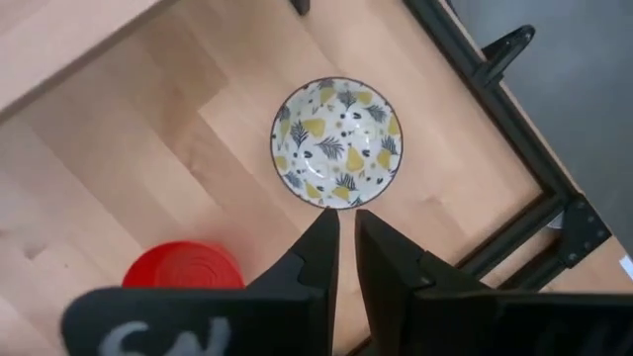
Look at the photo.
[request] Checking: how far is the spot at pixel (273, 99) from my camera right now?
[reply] About 13.2in.
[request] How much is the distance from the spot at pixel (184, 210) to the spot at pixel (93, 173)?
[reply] Around 4.0in, point to point.
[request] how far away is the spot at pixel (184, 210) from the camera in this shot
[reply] The spot at pixel (184, 210) sits about 13.2in away.
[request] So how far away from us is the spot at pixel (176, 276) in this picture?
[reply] Close to 13.4in.
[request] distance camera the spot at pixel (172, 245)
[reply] Its depth is about 12.7in.
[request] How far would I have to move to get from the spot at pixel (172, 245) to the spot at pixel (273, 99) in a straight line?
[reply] It comes to 7.2in.
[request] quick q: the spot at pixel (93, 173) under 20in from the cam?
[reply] yes
